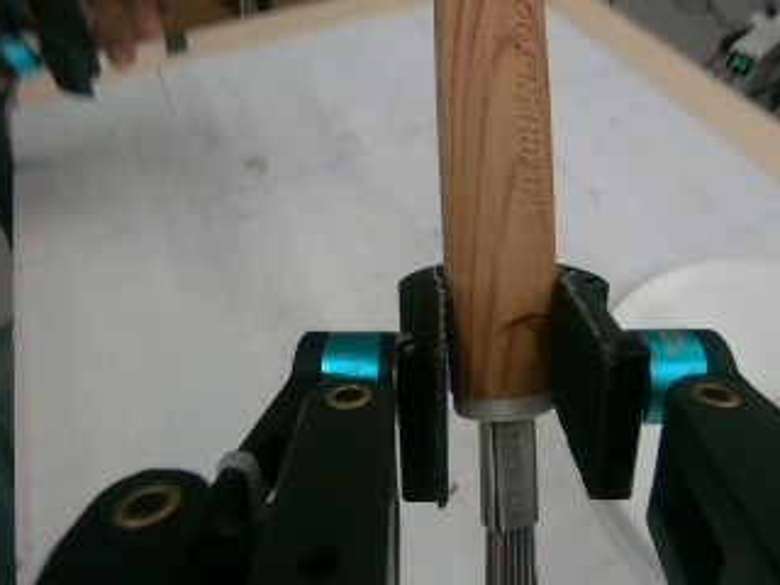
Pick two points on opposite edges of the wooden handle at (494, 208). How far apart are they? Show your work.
Actual size ≈ 1.7 cm
Edge pixels: (444, 210), (551, 206)
Apparent size = √((551 − 444)² + (210 − 206)²) = 107 px
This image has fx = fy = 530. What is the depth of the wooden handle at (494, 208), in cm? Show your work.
Distance from the camera = focal length × actual size ÷ apparent size = 530 × 1.7 ÷ 107 = 8.4 cm
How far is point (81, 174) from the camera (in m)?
0.400
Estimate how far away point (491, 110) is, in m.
0.082
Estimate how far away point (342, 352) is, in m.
0.073
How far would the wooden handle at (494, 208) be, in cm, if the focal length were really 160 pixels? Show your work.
Distance from the camera = focal length × actual size ÷ apparent size = 160 × 1.7 ÷ 107 = 2.5 cm
